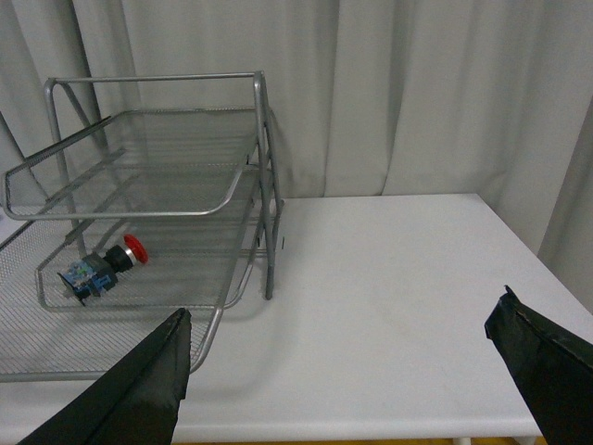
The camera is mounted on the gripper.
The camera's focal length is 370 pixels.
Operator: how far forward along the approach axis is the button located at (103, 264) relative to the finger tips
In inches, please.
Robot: 9.0 inches more.
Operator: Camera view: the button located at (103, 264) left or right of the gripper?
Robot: For the button located at (103, 264), it's left.
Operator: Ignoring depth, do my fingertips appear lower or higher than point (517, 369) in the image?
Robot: In the image, the fingertips appear higher than point (517, 369).
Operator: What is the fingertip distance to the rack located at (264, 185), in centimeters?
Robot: Estimated at 41.0 centimeters.
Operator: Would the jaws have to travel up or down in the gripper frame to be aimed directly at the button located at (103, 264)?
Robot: You'd move down.
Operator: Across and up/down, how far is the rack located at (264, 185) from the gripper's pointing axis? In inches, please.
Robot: The gripper should go 2.1 inches to the left and 5.2 inches down.
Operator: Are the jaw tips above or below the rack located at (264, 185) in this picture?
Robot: In the picture, the jaw tips are below the rack located at (264, 185).
